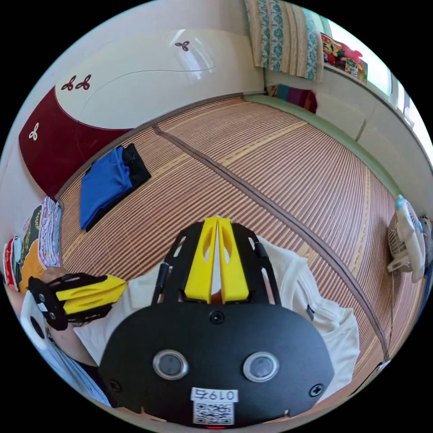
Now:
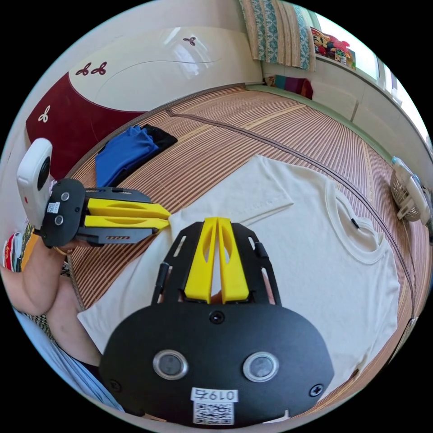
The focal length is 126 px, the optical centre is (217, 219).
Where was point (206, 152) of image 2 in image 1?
[172, 201]
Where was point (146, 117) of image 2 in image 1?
[132, 135]
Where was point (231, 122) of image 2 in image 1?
[212, 151]
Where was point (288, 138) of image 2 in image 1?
[272, 179]
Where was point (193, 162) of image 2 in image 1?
[158, 215]
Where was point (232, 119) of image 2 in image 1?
[216, 146]
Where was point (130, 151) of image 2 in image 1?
[107, 186]
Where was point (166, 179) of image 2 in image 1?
[132, 232]
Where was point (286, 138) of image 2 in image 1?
[269, 180]
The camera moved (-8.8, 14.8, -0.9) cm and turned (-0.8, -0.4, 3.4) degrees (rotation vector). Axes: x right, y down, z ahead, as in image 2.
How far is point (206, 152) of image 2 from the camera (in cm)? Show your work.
In image 1: (172, 201)
Lens distortion: too large to triangulate
Estimated depth ≈ 33.5 cm
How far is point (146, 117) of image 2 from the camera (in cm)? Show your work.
In image 1: (132, 135)
Lens distortion: too large to triangulate
Estimated depth ≈ 52.5 cm
